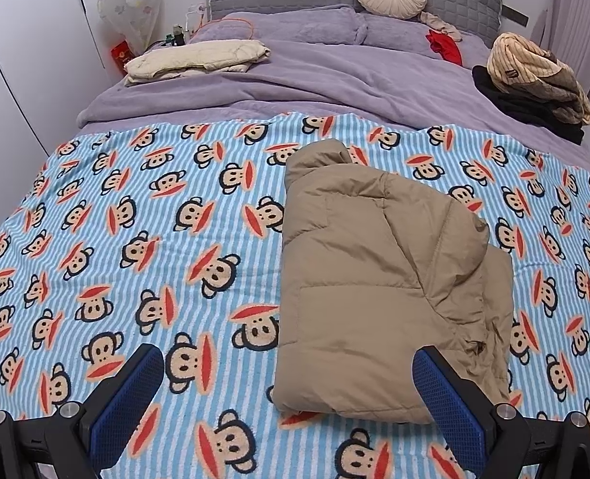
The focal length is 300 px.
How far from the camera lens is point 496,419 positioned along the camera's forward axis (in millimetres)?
60

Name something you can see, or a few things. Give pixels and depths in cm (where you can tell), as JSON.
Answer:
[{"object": "cream folded garment", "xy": [196, 59], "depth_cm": 77.1}, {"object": "purple duvet", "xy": [283, 75], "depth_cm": 76.1}, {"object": "monkey-print blanket", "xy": [167, 240], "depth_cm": 47.0}, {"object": "covered fan", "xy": [130, 3]}]

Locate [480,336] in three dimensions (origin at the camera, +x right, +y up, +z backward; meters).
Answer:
(0.202, -0.100, -0.267)

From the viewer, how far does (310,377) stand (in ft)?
0.84

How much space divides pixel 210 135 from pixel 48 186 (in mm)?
448

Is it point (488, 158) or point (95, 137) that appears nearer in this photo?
point (488, 158)

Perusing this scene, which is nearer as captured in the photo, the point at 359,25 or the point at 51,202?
the point at 51,202

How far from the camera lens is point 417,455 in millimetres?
265

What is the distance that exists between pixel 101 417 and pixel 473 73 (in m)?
1.26

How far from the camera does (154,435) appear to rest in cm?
27.1

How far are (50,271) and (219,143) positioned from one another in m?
0.44

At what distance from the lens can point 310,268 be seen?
0.32 m

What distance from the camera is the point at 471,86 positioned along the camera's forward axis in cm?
79.7

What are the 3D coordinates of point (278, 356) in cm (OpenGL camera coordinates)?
(-1.8, -12.3, -29.9)

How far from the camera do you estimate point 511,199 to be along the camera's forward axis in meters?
0.51

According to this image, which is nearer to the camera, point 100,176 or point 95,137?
point 100,176

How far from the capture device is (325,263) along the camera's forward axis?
0.31 m

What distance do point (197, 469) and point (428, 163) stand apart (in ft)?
2.16
